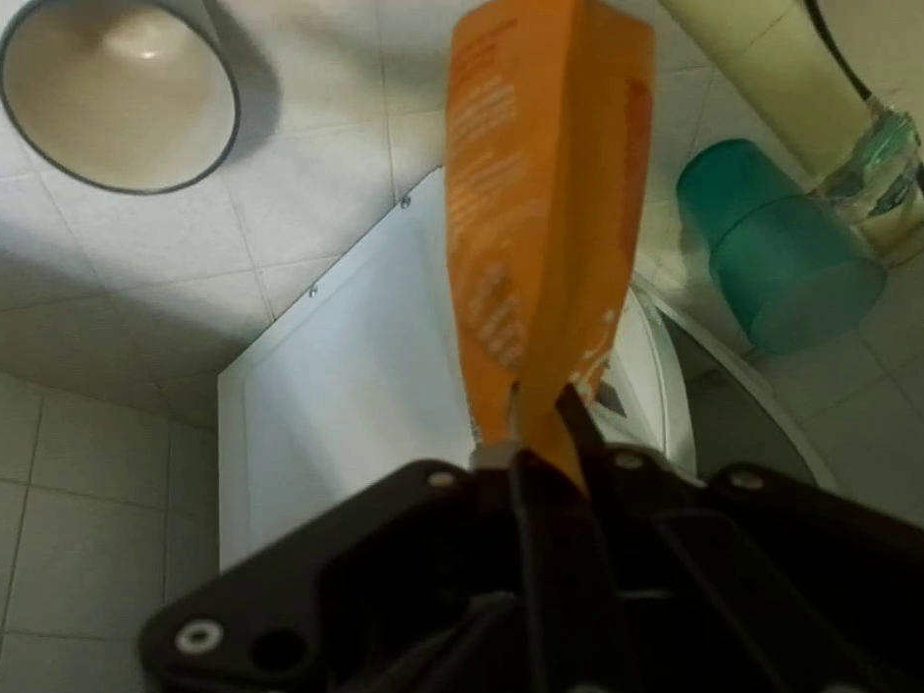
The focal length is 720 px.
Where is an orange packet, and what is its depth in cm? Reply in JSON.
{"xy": [549, 84], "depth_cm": 14.1}
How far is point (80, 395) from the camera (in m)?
0.609
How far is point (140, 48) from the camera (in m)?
0.383
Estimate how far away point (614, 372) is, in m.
0.395
